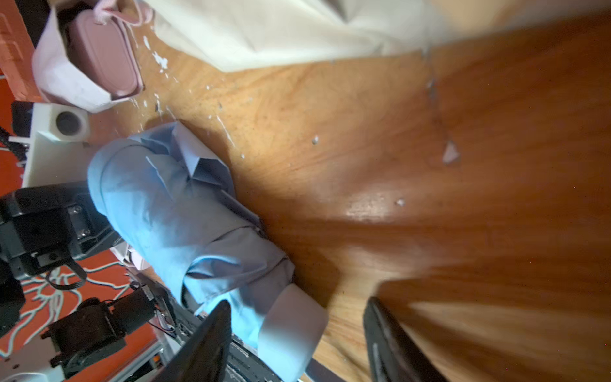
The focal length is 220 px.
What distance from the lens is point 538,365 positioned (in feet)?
0.230

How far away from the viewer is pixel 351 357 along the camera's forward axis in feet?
0.411

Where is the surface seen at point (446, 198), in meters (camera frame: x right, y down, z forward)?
(0.044, 0.002, 0.070)

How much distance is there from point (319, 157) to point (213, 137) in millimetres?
80

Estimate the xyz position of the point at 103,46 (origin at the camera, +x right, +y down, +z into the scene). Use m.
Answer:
(-0.153, -0.102, 0.159)

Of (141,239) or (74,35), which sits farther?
(74,35)

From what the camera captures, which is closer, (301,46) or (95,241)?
(301,46)

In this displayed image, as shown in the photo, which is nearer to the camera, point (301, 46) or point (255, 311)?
point (301, 46)

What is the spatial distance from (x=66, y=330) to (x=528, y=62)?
1.918ft

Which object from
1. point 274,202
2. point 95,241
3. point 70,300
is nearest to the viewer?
point 274,202

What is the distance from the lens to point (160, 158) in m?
0.130

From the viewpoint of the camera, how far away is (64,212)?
0.196 m

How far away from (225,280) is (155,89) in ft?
0.502

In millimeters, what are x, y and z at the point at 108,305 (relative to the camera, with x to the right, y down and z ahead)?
(-371, 201, 407)

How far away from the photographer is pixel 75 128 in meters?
0.210

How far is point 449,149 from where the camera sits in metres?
0.065

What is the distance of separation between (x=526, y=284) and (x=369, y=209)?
0.155 feet

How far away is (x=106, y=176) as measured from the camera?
0.128 metres

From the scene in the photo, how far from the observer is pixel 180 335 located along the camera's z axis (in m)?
0.413

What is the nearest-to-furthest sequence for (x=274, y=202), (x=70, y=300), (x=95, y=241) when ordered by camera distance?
(x=274, y=202) < (x=95, y=241) < (x=70, y=300)

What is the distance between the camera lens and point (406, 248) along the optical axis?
8.3 centimetres

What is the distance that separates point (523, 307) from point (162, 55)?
21.3 cm

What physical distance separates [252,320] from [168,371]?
1.65 inches
